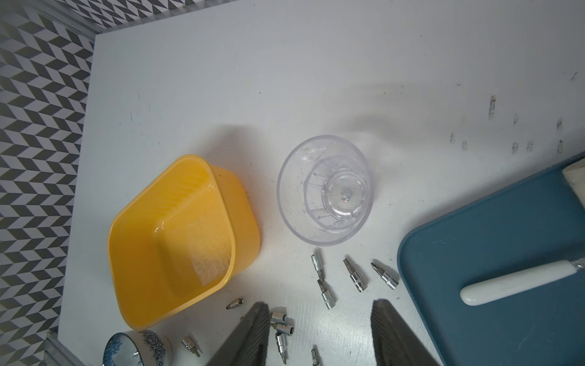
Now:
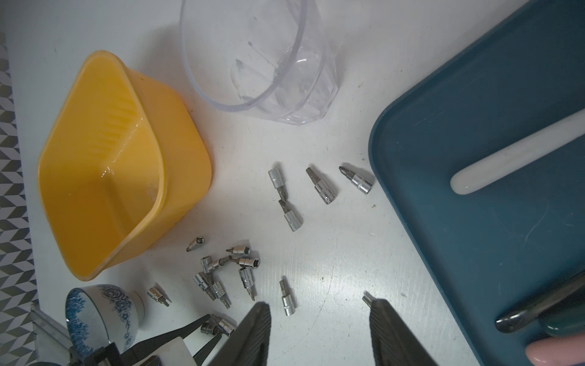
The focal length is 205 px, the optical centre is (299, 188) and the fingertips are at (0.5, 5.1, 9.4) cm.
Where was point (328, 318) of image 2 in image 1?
out of view
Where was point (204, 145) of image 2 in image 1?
[256, 222]
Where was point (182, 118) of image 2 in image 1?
[245, 202]
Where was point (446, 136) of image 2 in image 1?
[457, 256]
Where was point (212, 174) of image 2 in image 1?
[260, 246]
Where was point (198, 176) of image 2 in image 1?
[252, 250]
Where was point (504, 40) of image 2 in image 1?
[499, 199]
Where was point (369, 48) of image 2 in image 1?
[398, 179]
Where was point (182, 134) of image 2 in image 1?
[244, 219]
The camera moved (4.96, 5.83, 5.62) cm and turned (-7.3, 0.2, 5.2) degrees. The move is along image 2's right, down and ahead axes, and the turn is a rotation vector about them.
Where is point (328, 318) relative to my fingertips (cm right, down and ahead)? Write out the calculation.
Same point in image 1: out of view, so can't triangulate
Depth by eye ≈ 20.0 cm
Right of the camera ≈ 2.8 cm
Down from the camera ≈ 11.9 cm
Offset = (right, down, depth) - fingertips = (2.8, 11.9, 20.0) - (0.5, 5.1, 9.4) = (2.3, 6.8, 10.6) cm
Between the fingers? no
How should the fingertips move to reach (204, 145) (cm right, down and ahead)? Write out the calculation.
Same point in image 1: (256, 222)
Lens distortion: small
With the camera's turn undone = (256, 222) rotated by (7.3, -0.2, -5.2) degrees = (258, 199)
Shift in x = 258 - 204 = 54 px
Pixels from centre = 258 - 299 = -41 px
Depth = (focal length × move right - pixels from centre × move ahead) / shift = (205 × 4.96 - (-41) × 5.62) / 54 = (1016.8 - (-230.42)) / 54 = 1247.22 / 54 = 23.1 cm
Right of the camera ≈ -10.7 cm
Down from the camera ≈ -4.5 cm
Offset = (right, down, depth) - fingertips = (-10.7, -4.5, 23.1) - (0.5, 5.1, 9.4) = (-11.2, -9.6, 13.7) cm
Between the fingers? no
